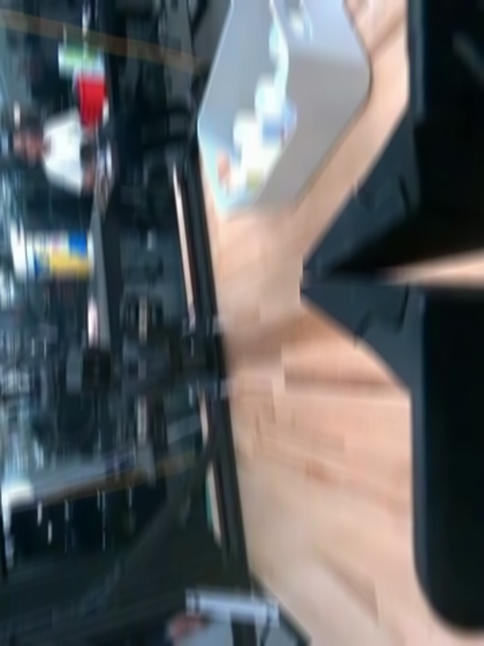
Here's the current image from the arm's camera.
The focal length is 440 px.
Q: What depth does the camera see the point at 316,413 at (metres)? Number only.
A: 0.481
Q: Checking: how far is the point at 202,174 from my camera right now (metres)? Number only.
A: 0.775
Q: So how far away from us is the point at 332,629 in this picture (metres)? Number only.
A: 0.487
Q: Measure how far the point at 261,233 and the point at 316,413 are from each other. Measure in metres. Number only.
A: 0.240
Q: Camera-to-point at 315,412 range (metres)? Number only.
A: 0.481
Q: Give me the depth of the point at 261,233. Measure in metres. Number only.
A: 0.566
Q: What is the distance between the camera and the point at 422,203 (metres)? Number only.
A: 0.055
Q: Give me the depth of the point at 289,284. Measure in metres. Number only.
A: 0.509
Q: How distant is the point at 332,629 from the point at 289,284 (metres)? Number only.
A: 0.392
